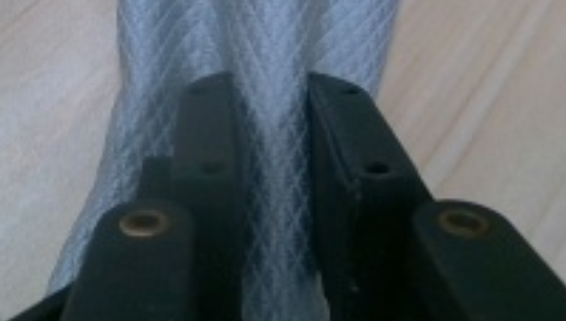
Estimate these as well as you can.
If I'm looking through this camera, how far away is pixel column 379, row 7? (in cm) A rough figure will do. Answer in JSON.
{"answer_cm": 12}
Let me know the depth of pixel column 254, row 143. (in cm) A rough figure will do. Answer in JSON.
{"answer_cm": 10}
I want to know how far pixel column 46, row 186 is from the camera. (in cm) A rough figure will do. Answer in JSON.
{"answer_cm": 11}
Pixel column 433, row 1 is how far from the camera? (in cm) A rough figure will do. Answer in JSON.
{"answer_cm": 14}
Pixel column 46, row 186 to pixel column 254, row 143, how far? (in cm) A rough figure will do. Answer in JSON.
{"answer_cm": 4}
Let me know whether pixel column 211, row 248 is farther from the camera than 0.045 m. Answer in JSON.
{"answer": true}
